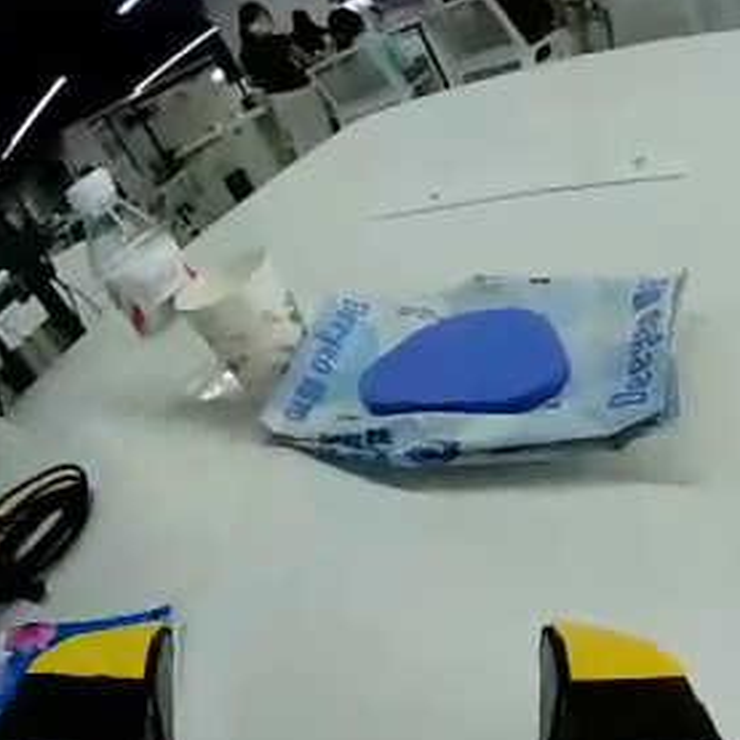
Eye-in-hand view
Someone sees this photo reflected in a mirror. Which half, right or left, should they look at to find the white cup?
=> right
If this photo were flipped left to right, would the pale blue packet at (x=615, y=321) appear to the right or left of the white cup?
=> left
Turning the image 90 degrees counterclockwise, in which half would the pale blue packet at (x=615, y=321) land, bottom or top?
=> top
